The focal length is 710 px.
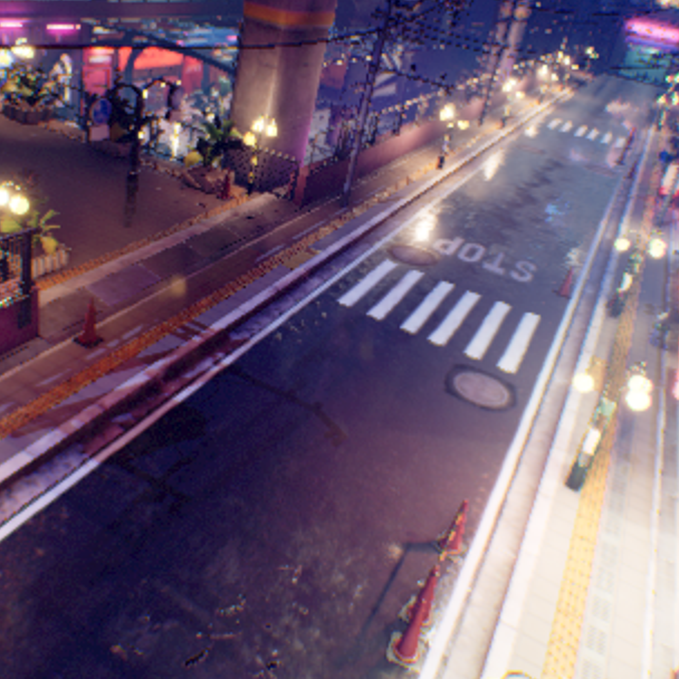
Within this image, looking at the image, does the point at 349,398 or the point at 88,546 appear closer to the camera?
the point at 88,546

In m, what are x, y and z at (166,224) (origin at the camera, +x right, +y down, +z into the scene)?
(-4.20, -2.84, 16.85)

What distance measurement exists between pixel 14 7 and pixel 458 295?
30.8 meters

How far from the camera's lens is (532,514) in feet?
36.7

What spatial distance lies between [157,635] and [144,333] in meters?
5.91

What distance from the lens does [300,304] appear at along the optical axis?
15643 millimetres

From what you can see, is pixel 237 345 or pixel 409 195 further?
pixel 409 195

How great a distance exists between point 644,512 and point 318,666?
6015 mm

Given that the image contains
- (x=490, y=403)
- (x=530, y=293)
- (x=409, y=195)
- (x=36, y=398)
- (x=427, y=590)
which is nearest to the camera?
(x=427, y=590)

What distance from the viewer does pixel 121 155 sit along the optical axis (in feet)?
65.6

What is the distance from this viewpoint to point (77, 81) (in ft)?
134

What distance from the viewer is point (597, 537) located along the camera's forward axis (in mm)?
11085

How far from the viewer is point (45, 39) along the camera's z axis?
36016 millimetres

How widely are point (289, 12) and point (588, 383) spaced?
1299 cm

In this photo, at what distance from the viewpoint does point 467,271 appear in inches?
756

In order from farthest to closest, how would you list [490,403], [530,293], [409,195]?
[409,195]
[530,293]
[490,403]

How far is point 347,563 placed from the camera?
9875mm

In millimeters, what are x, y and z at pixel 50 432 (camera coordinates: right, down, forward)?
(-4179, 1271, 10360)

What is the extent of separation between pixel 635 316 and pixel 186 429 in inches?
481

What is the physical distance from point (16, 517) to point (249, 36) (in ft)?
47.8

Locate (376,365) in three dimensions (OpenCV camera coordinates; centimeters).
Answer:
(69, 41, 1421)

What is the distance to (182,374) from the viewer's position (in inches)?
494
